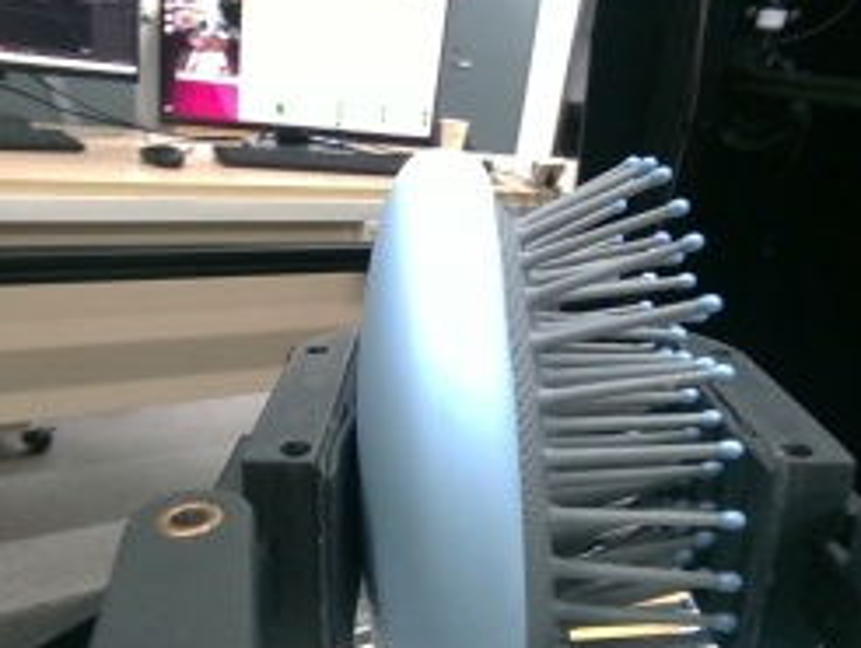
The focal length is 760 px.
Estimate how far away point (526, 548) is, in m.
0.073
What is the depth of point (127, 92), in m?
1.622
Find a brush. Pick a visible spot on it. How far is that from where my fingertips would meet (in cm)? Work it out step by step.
Where the fingertips would meet: at (500, 396), depth ~ 11.4 cm
Brush: at (554, 345), depth ~ 9.6 cm
Ahead = object depth - fingertip depth = 9.6 - 11.4 = -1.8 cm
Right of the fingertips ~ 0.5 cm
Down from the fingertips ~ -0.8 cm
Straight-line distance = sqrt(ahead**2 + right**2 + down**2) = sqrt((-1.8)**2 + 0.5**2 + (-0.8)**2) = 2.0 cm
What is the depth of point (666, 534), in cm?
8.6
